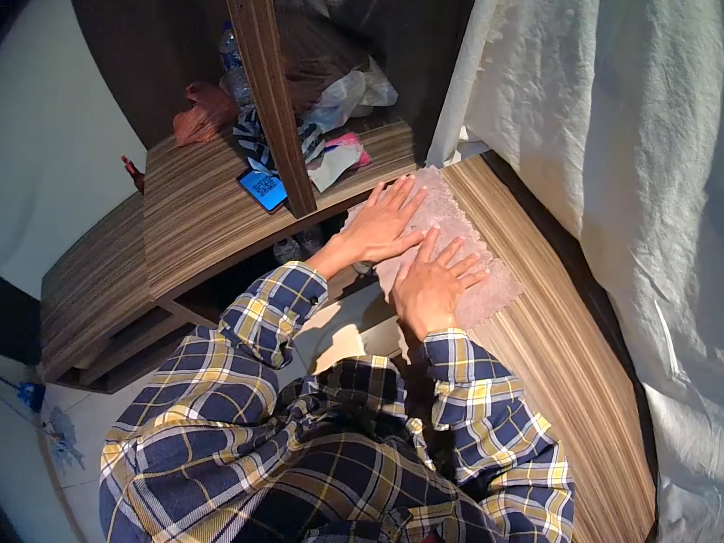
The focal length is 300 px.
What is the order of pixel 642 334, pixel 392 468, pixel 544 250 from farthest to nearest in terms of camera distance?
pixel 544 250 > pixel 642 334 > pixel 392 468

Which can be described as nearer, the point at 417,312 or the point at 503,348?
the point at 417,312

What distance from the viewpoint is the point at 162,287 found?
0.601m

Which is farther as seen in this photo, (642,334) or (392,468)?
(642,334)

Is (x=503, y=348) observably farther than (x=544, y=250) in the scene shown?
No

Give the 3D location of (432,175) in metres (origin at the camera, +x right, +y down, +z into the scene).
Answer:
(0.117, -0.166, 0.484)

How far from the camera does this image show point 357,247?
0.397 meters

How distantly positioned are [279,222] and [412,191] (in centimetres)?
31.6

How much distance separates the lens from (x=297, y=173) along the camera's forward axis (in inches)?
19.77

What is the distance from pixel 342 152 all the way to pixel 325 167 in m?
0.059

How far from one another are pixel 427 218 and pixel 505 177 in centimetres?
18.0

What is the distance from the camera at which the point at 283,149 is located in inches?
17.38

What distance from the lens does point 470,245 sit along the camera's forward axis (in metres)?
0.431

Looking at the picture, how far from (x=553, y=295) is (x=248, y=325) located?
430mm

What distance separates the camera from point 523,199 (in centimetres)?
46.5

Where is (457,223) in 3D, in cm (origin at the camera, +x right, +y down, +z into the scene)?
(14.8, -7.6, 44.5)

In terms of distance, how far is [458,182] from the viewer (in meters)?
0.475

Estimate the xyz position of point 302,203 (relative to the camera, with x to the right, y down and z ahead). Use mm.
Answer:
(-122, -136, 585)

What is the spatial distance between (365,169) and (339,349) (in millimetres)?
710

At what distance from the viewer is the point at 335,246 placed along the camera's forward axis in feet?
1.273

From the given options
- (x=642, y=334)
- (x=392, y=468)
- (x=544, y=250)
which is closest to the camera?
(x=392, y=468)

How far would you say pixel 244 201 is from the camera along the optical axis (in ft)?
2.154

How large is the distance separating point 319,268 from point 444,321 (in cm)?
16.7
